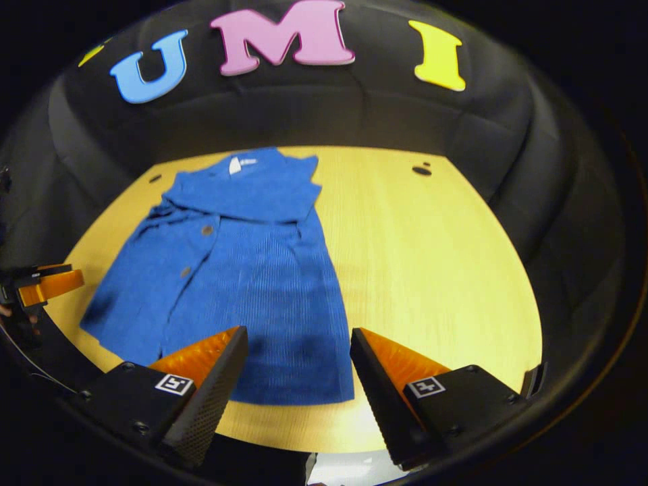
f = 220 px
- Camera distance of the blue buttoned garment at column 237, row 270?
- 27.1 centimeters
- Can you tell how far the wooden table at column 433, row 270 is from the camera?
- 28.8 centimeters
- please estimate depth for the spot at column 146, row 248
- 29.4 centimeters
